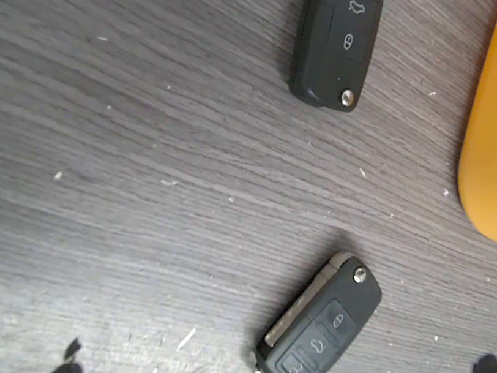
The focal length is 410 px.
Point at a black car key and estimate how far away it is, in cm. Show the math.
Pixel: (311, 335)
Endpoints: (289, 307), (342, 352)
Apparent span = √((342 - 289)² + (352 - 307)²) = 70 px
Real span ≈ 3.3 cm
Depth = focal length · real span / apparent span = 410 · 3.3 / 70 = 19.3 cm
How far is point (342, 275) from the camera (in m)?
0.185
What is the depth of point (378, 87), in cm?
19.9
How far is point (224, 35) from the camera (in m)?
0.162
